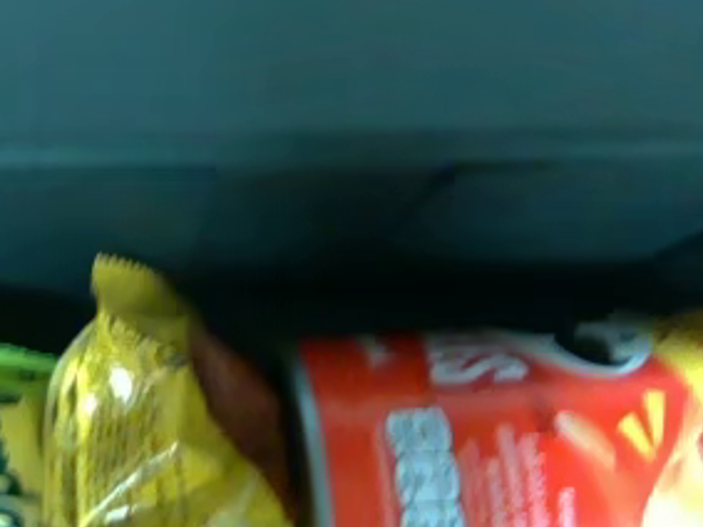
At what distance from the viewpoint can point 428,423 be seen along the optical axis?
0.456ft

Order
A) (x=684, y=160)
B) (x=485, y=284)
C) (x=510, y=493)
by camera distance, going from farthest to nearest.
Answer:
(x=485, y=284) → (x=684, y=160) → (x=510, y=493)

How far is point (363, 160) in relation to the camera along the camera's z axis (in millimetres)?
140

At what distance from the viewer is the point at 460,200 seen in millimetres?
160

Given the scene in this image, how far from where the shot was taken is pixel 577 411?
14.6cm

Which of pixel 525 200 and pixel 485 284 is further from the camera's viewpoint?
pixel 485 284

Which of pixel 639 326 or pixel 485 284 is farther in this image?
pixel 485 284

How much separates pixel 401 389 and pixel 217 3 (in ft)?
0.261

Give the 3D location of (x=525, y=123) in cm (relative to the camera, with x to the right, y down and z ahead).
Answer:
(2.9, -2.4, 14.9)

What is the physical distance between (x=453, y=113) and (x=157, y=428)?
0.074 metres

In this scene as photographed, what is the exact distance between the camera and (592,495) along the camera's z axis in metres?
0.141

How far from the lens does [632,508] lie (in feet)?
0.467

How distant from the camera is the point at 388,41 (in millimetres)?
157

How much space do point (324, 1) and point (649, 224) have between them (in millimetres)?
85

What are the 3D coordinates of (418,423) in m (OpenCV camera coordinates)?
(0.011, 0.027, 0.138)

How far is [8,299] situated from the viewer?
173mm

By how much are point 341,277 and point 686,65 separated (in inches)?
3.23

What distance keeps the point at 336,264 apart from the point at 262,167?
56 millimetres

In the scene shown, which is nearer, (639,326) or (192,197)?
(192,197)

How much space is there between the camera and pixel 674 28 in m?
0.178

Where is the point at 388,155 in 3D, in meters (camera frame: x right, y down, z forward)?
(0.006, -0.018, 0.141)

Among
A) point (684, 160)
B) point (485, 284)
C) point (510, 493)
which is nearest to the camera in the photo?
point (510, 493)
